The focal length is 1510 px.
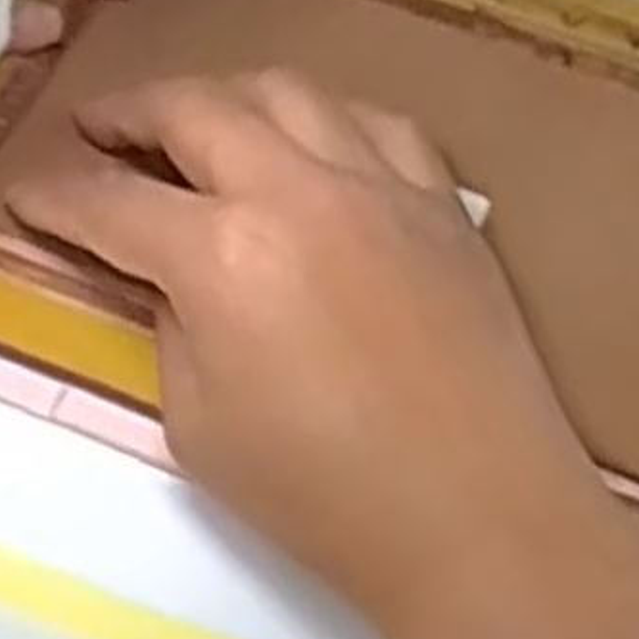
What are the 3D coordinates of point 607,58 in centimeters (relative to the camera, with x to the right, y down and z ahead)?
(7.7, -7.0, 41.5)

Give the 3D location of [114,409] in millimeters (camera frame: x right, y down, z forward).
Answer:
(-48, 21, 352)

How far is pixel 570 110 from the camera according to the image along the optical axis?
41.1 cm

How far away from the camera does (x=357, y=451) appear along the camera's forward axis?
0.963 feet

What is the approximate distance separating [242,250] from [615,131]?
141 millimetres

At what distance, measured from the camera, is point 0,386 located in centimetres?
35.1

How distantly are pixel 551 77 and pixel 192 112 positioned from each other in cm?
11.8

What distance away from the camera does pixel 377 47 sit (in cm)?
41.6

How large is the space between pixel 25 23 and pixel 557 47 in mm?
143

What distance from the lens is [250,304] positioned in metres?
0.305

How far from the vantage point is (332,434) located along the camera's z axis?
11.63 inches

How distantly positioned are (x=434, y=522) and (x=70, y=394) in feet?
0.351

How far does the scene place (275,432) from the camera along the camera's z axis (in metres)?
0.300

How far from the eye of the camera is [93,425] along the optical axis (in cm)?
35.0

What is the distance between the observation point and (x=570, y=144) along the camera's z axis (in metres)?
0.405

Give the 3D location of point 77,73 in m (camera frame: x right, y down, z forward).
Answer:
(-0.064, -0.064, 0.399)
